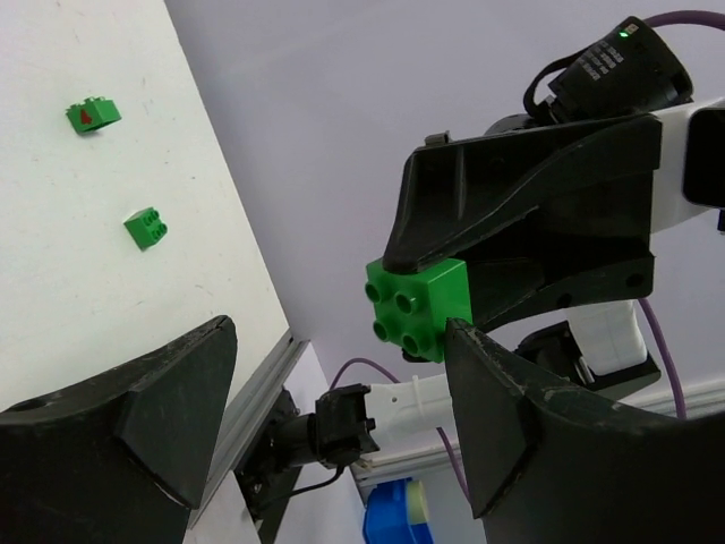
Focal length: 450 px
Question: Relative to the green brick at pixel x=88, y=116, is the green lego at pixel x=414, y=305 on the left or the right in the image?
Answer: right

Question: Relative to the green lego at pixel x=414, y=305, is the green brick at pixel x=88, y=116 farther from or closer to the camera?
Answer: farther

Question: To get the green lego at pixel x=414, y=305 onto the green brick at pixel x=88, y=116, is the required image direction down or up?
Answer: up

